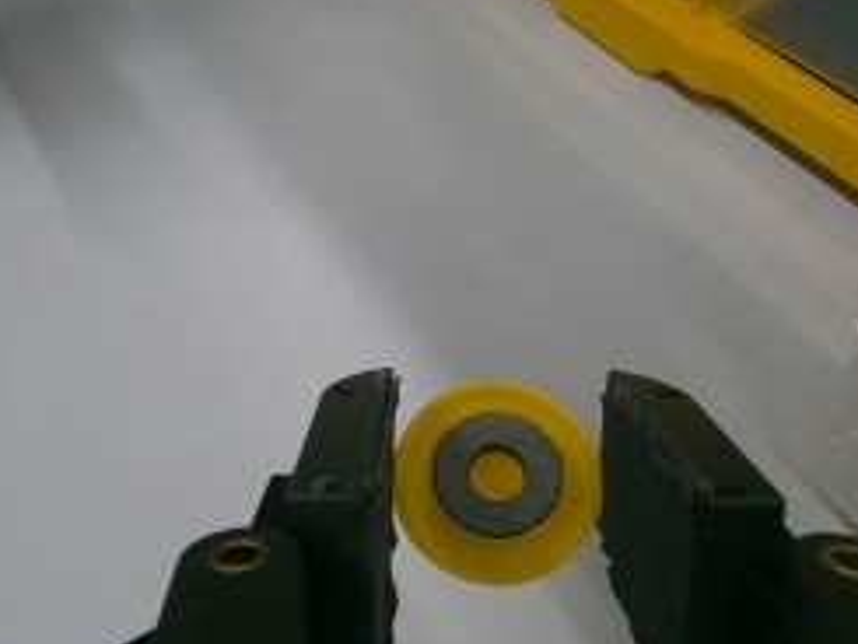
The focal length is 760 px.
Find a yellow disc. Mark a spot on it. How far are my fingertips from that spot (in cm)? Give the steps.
Where the fingertips would meet: at (482, 418), depth ≈ 11.2 cm
Yellow disc: at (488, 558), depth ≈ 8.5 cm
Forward = object depth - fingertip depth = 8.5 - 11.2 = -2.7 cm
Right of the fingertips ≈ -0.1 cm
Down from the fingertips ≈ 1.4 cm
Total distance = sqrt(forward^2 + right^2 + down^2) = sqrt((-2.7)^2 + (-0.1)^2 + 1.4^2) = 3.0 cm
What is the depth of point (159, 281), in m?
0.246
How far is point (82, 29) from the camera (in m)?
0.329
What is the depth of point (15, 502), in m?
0.212
